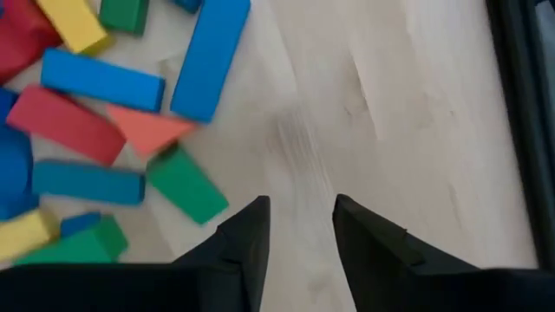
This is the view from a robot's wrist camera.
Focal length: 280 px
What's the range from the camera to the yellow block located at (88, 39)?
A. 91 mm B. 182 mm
B.
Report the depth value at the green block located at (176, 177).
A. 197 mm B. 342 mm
A.
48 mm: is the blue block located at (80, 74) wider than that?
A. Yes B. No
B.
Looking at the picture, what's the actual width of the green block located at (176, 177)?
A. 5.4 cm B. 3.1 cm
B.
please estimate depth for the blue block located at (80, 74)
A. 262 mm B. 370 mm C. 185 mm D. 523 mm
C.
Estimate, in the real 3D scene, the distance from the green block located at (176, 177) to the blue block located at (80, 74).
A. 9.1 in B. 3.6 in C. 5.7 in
B.
